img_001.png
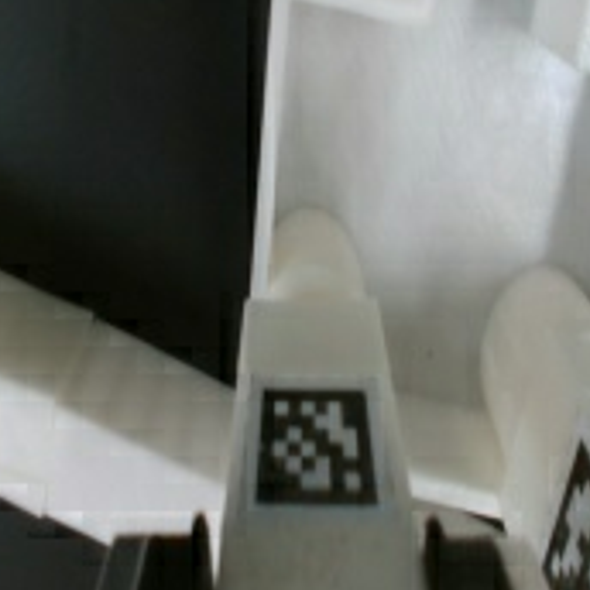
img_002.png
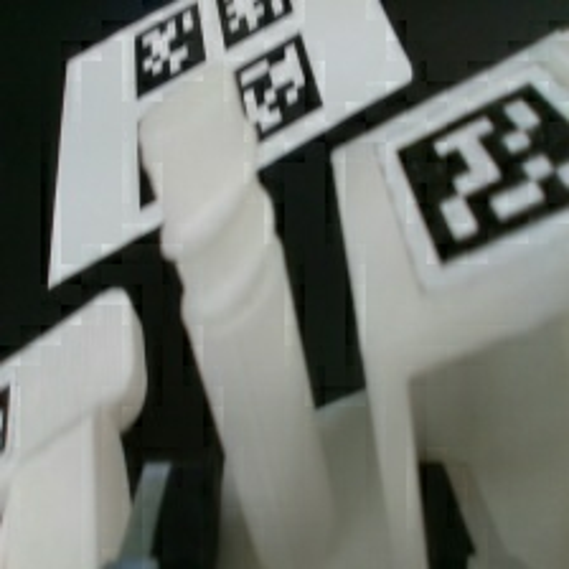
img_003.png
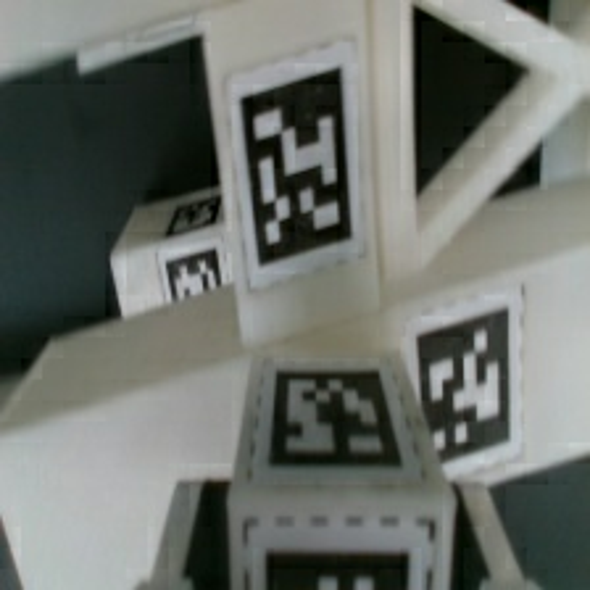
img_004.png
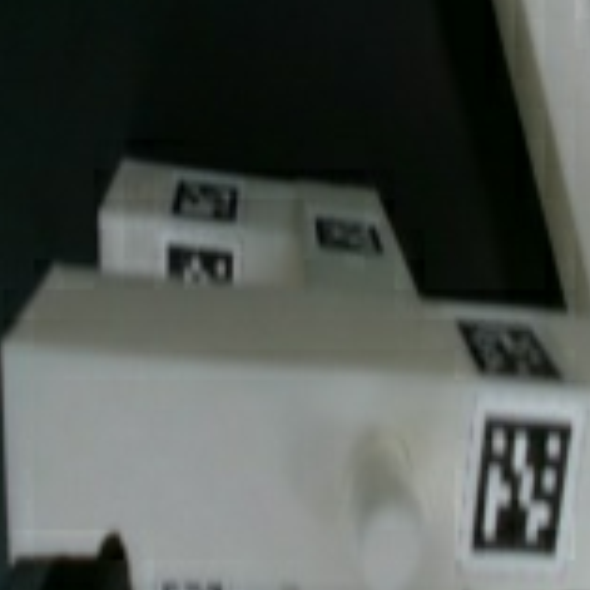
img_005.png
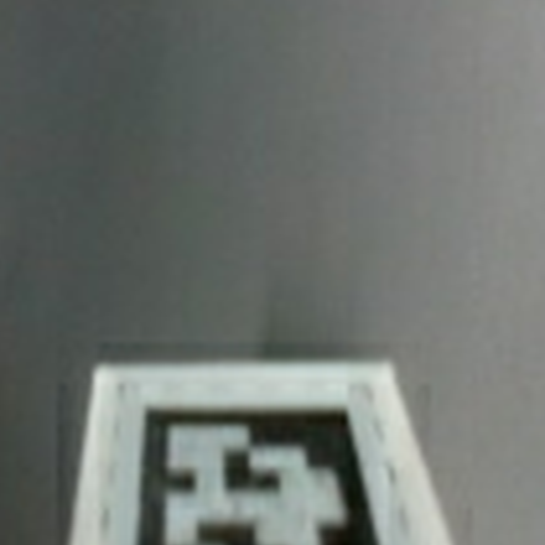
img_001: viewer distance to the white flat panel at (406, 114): 152 millimetres
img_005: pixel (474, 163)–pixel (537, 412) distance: 42 millimetres
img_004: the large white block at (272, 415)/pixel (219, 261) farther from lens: pixel (219, 261)
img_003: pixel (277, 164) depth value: 79 millimetres
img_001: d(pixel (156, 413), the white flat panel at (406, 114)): 85 millimetres
